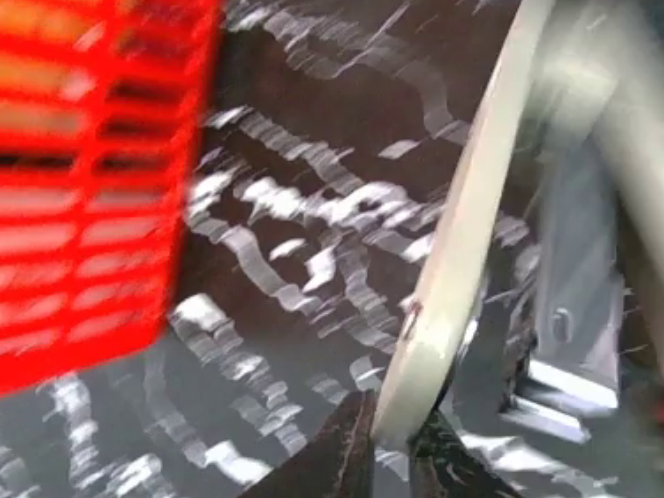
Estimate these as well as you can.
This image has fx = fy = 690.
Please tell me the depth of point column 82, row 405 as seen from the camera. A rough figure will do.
~40 cm
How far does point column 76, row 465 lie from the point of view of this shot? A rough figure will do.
~41 cm
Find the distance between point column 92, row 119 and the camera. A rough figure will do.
~28 cm
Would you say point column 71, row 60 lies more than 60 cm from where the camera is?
No
